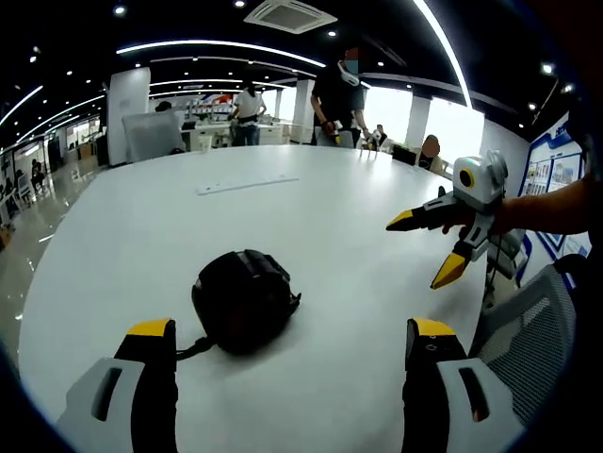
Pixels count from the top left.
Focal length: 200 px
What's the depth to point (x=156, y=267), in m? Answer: 0.232 meters.
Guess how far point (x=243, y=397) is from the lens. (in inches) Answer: 4.9 inches.
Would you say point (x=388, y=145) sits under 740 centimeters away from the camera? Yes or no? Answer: Yes.
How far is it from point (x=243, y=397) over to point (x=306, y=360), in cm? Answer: 7.3 centimeters.
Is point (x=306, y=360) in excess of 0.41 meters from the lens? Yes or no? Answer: No.
